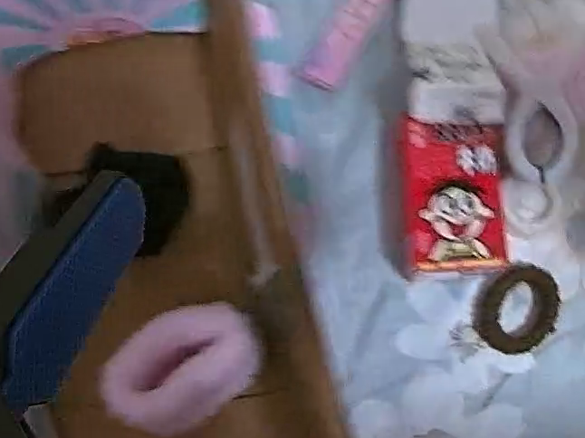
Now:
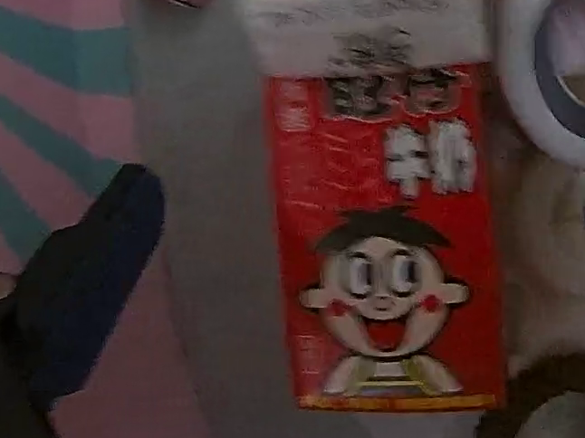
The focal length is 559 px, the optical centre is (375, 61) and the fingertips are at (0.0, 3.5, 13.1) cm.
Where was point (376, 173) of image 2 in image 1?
[453, 162]
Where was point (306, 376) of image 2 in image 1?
[419, 251]
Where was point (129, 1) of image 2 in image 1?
[290, 83]
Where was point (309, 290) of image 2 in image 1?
[424, 210]
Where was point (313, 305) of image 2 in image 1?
[426, 217]
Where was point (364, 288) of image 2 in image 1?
[450, 210]
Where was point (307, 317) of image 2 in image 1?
[422, 222]
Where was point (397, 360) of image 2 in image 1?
[464, 242]
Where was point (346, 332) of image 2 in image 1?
[441, 229]
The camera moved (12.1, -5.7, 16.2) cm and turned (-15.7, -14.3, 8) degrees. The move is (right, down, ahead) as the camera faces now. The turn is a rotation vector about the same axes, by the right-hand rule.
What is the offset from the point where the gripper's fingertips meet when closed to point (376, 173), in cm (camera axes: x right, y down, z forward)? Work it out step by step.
Match in image 1: (453, 162)
Lens distortion: small
Without the rotation = (453, 162) rotated by (15.7, 14.3, -8) degrees = (606, -14)
Parallax in x = 606 - 376 = 230 px
Pixels from centre = 606 - 375 = 231 px
Depth = (focal length * move right - pixels from centre * move ahead) / parallax = (559 * 12.1 - 231 * 16.2) / 230 = (6763.9 - 3742.2) / 230 = 3021.7 / 230 = 13.1 cm
Right of the camera = (x - centre x) * depth / focal length = (376 - 375) * 13.1 / 559 = 0.0 cm
Down from the camera = (y - centre y) * depth / focal length = (173 - 61) * 13.1 / 559 = 2.6 cm
Offset = (right, down, depth) - fingertips = (0.0, 2.6, 13.1) - (0.0, 3.5, 13.1) = (0.0, -0.9, 0.0) cm
Would closing now pinch that exact spot? yes
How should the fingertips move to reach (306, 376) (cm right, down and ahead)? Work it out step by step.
Match in image 1: (419, 251)
Lens distortion: significant, but it mostly cancels in the depth
Without the rotation = (419, 251) rotated by (15.7, 14.3, -8) degrees = (576, 79)
Parallax in y = 79 - 376 = -297 px
Pixels from centre = 79 - 61 = 18 px
Depth = (focal length * move down - pixels from centre * move ahead) / parallax = (559 * (-5.7) - 18 * 16.2) / (-297) = (-3186.3 - 291.6) / (-297) = -3477.9 / (-297) = 11.7 cm
Right of the camera ~ -1.6 cm
Down from the camera ~ 7.5 cm
Offset = (right, down, depth) - fingertips = (-1.6, 7.5, 11.7) - (0.0, 3.5, 13.1) = (-1.6, 4.0, -1.4) cm
Would closing now pinch that exact spot? no
